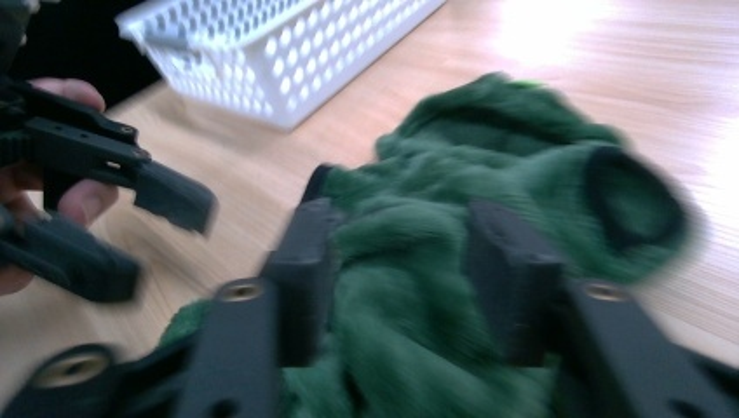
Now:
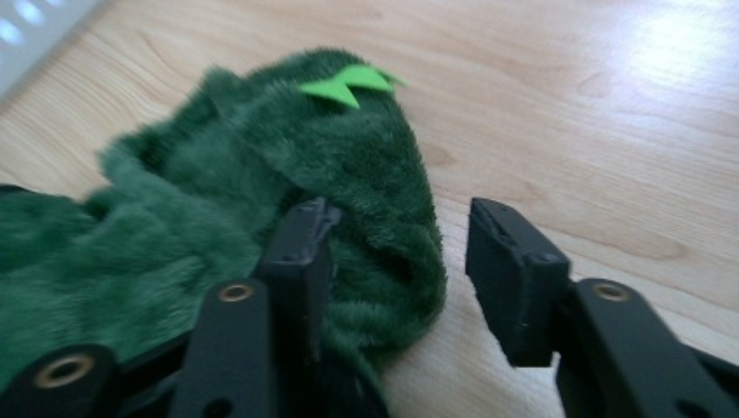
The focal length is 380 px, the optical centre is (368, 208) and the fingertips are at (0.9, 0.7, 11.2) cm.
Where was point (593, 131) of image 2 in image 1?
[734, 136]
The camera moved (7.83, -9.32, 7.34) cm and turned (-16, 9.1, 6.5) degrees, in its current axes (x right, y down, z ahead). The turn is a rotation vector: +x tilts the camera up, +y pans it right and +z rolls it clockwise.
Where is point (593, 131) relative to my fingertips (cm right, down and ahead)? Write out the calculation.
Match in image 1: (734, 136)
Lens distortion: small
Without the rotation = (734, 136) rotated by (16, -9.1, -6.5) degrees = (647, -4)
Disparity in y = -4 − 131 = -135 px
Pixels from centre = -4 − 208 = -212 px
Depth = (focal length × move down − pixels from centre × move ahead) ÷ disparity = (380 × (-9.32) − (-212) × 7.34) ÷ (-135) = (-3541.6 − (-1556.08)) ÷ (-135) = -1985.52 ÷ (-135) = 14.7 cm
Right of the camera = (x − centre x) × depth ÷ focal length = (593 − 368) × 14.7 ÷ 380 = 8.7 cm
Down from the camera = (y − centre y) × depth ÷ focal length = (131 − 208) × 14.7 ÷ 380 = -3.0 cm
From the fingertips = (right, down, depth) − fingertips = (8.7, -3.0, 14.7) − (0.9, 0.7, 11.2) = (7.8, -3.7, 3.5) cm
Is that point where the fingertips would close? no
